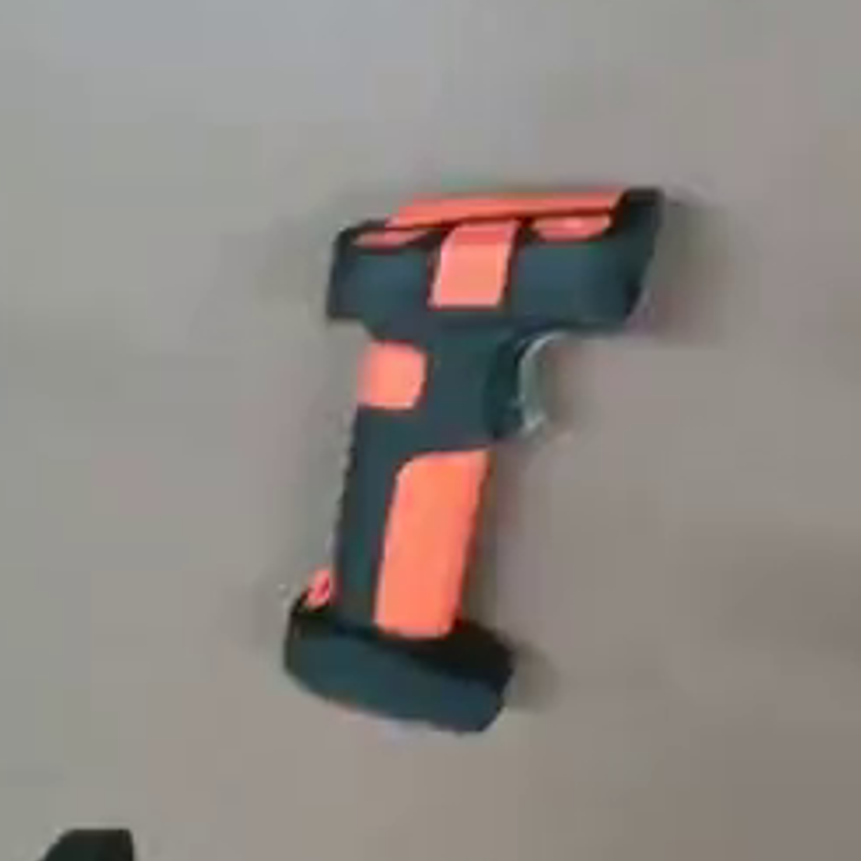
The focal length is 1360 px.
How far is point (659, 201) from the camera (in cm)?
45.0
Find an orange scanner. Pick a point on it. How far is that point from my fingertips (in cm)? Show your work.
Where the fingertips would meet: pixel (543, 855), depth ≈ 15.6 cm
Orange scanner: pixel (456, 288), depth ≈ 41.6 cm
Ahead = object depth − fingertip depth = 41.6 − 15.6 = 26.0 cm
Right of the fingertips ≈ -4.0 cm
Down from the fingertips ≈ -8.9 cm
Straight-line distance = √(ahead² + right² + down²) = √(26.0² + (-4.0)² + (-8.9)²) = 27.8 cm
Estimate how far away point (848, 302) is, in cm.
46.3
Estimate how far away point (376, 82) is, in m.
0.47
